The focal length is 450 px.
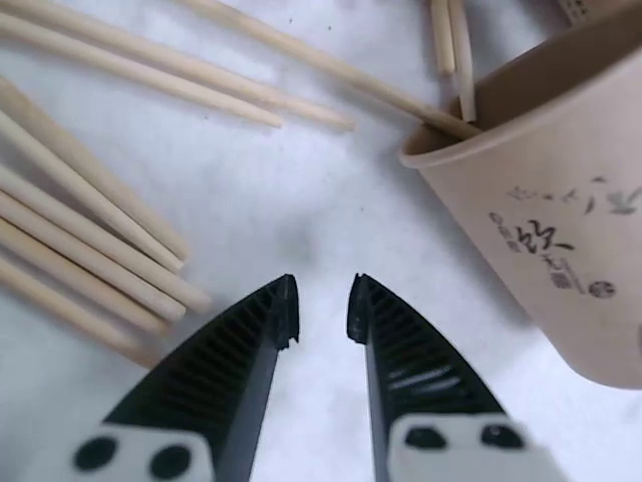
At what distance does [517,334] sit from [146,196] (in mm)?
144

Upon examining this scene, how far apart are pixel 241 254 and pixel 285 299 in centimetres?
3.3

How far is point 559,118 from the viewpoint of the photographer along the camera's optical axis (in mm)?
89

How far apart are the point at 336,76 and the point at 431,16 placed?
4.7 cm

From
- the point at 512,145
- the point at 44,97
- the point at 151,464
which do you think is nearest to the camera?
the point at 151,464

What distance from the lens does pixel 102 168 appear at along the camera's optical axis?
13.6cm

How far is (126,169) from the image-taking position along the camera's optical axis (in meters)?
0.141

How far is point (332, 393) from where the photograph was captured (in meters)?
0.150

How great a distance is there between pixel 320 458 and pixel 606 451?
0.403ft

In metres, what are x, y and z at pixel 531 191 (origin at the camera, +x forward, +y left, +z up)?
(0.103, -0.045, 0.011)

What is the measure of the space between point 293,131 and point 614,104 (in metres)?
0.097

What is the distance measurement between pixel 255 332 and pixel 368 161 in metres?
0.078

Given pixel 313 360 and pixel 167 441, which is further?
pixel 313 360

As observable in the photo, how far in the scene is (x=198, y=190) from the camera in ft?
0.479

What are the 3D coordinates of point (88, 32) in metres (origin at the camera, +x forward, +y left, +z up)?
(0.136, 0.073, 0.063)

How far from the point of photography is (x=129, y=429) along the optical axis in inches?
3.02

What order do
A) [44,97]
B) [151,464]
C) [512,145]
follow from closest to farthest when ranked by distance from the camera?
[151,464]
[512,145]
[44,97]

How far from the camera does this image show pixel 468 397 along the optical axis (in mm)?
88

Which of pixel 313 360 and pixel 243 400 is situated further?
pixel 313 360

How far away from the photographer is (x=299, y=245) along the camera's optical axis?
154 millimetres

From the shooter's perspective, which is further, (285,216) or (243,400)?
(285,216)

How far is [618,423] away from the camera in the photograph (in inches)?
7.35

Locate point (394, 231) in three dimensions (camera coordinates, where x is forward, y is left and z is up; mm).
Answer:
(165, -23, 4)
